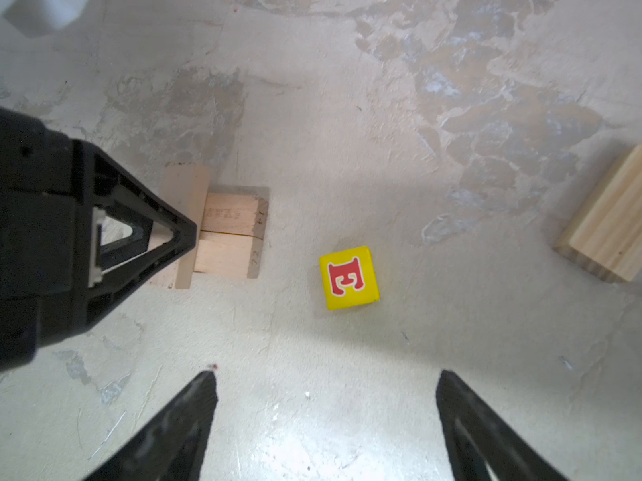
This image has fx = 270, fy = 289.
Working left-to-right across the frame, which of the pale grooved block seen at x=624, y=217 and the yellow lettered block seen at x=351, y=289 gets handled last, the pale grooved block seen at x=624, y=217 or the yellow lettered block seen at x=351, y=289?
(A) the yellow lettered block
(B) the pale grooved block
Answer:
(B)
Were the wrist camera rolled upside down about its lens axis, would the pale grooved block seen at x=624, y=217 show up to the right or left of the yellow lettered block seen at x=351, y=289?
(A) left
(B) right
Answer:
(A)
